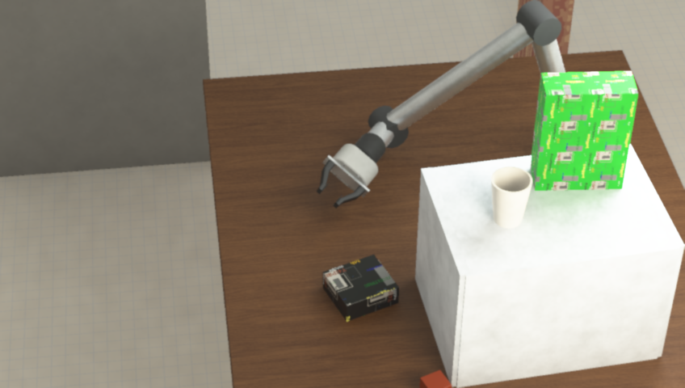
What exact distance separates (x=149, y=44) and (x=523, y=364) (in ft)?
5.251

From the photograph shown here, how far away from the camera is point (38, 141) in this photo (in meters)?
4.021

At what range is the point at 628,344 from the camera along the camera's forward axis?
2.663m

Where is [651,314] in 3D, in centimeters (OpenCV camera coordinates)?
(52.3, 20.3, 262.3)

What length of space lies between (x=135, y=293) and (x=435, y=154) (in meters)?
0.998

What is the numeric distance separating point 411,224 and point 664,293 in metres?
0.559

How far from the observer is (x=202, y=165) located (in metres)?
4.129

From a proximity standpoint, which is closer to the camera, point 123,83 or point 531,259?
point 531,259

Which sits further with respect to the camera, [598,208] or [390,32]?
[390,32]

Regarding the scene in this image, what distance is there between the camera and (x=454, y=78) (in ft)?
9.634

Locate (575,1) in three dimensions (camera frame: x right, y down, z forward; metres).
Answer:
(0.712, -0.589, 4.729)

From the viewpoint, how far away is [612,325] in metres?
2.622

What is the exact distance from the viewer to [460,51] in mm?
4528

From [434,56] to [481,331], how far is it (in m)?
2.039

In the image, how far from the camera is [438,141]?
3152 millimetres

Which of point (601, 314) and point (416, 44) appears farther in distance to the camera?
point (416, 44)

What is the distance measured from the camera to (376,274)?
279.7cm
